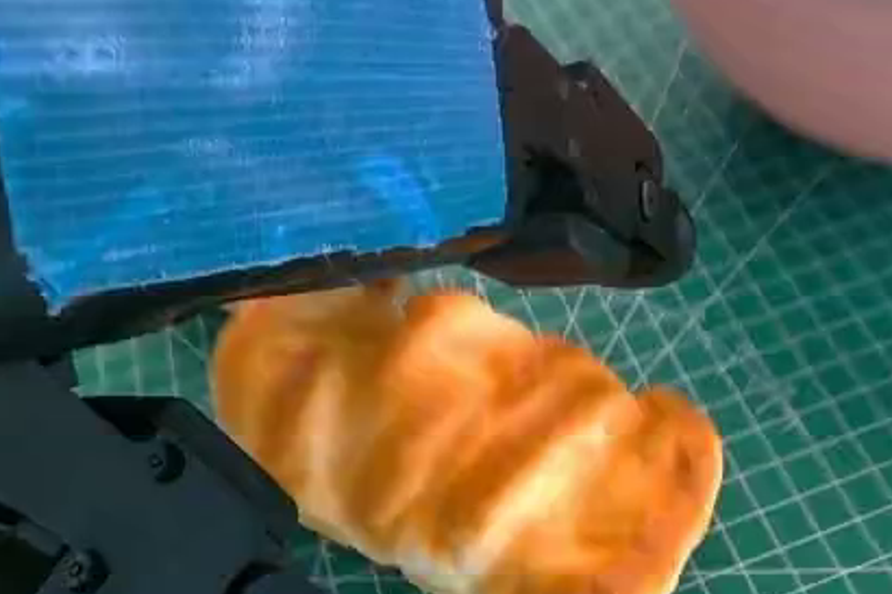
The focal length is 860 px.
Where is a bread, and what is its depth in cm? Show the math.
Location: (473, 464)
Opposite edges: (221, 332), (689, 559)
Size in pixels = sqrt((689 - 221)^2 + (559 - 332)^2) = 520 px
True size: about 10.4 cm
Depth = focal length * true size / size in pixels = 860 * 10.4 / 520 = 17.2 cm
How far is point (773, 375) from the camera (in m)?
0.211
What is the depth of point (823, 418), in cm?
20.3
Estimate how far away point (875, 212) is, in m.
0.236
